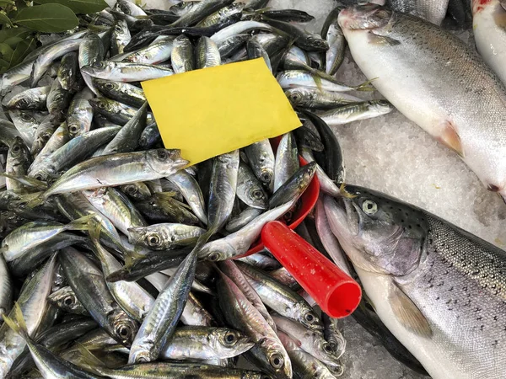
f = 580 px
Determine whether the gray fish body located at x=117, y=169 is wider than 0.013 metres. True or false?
true
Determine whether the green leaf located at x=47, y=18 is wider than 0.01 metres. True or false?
true
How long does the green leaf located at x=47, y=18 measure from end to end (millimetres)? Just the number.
72
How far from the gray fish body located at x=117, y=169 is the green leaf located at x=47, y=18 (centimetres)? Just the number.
25.2
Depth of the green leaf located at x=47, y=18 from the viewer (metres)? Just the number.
0.670
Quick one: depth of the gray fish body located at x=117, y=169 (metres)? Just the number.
0.533
